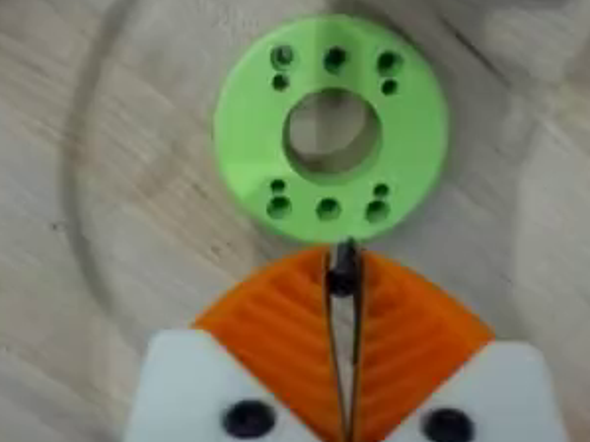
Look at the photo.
From where the picture was taken, the green disc at pixel [330, 127] is about 287 mm away.
The surface at [373, 14] appears at a camera distance of 276 mm.
The camera depth at the surface at [180, 441] is 139 mm.
The surface at [44, 399] and the surface at [379, 231] are 171 mm apart.
The distance from the camera to the surface at [413, 143] is 271 mm.
The direct distance between the green disc at pixel [330, 127] and the surface at [180, 441] works out to 172 mm.
